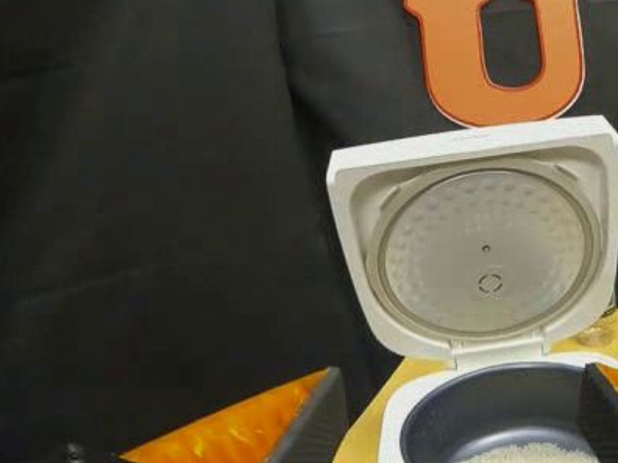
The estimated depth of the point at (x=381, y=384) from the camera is 104.4cm.
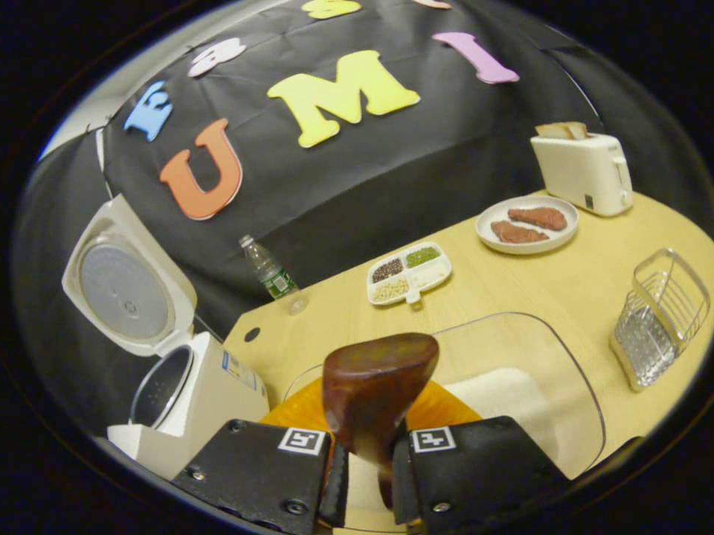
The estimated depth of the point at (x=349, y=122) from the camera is 52.9cm.
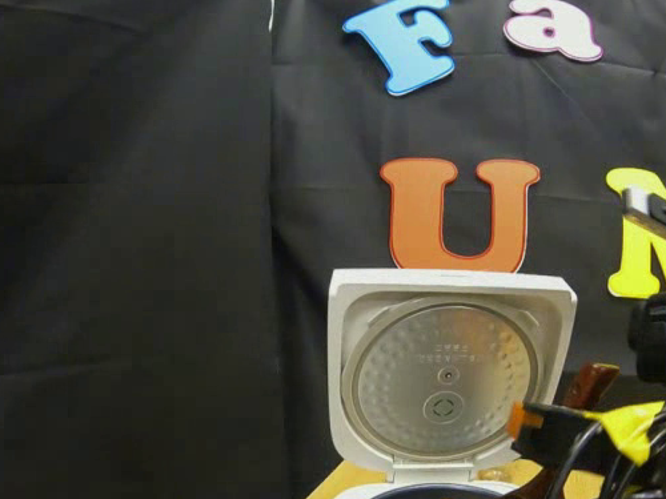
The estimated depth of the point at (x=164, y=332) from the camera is 71.6cm.
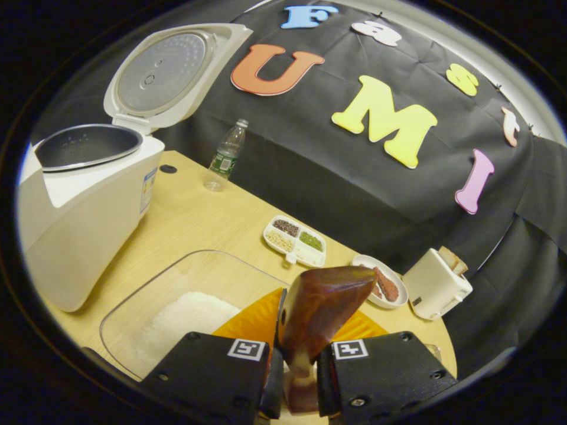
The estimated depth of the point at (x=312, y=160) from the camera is 60.5cm.
